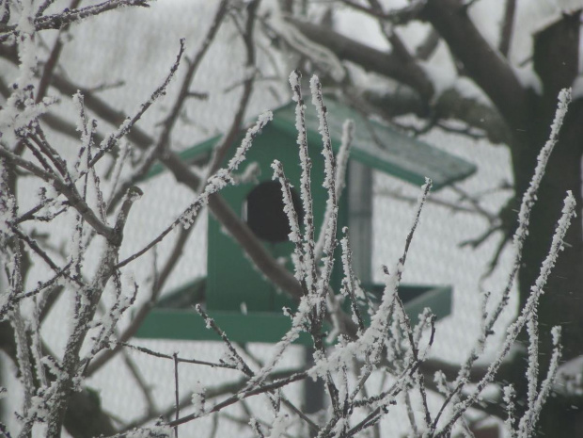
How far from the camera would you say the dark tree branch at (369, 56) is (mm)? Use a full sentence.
The z-distance from the camera to the dark tree branch at (369, 56) is 1119 mm.

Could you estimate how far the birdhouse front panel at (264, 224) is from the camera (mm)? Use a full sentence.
Measured from the camera, the birdhouse front panel at (264, 224) is 1091 mm away.

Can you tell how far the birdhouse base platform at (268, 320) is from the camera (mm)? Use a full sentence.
The birdhouse base platform at (268, 320) is at a depth of 925 mm.

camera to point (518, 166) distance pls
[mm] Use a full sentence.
From the look of it, point (518, 166) is 987 mm from the camera.

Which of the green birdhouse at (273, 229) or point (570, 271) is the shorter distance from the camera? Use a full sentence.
In this photo, of the green birdhouse at (273, 229) and point (570, 271), the one closer to the camera is point (570, 271).

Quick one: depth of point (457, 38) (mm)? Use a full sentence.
The depth of point (457, 38) is 991 mm.

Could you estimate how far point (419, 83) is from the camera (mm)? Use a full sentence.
The distance from the camera to point (419, 83) is 1129 mm.

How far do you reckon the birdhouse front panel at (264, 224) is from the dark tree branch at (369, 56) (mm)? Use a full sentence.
The actual distance between the birdhouse front panel at (264, 224) and the dark tree branch at (369, 56) is close to 220 mm.

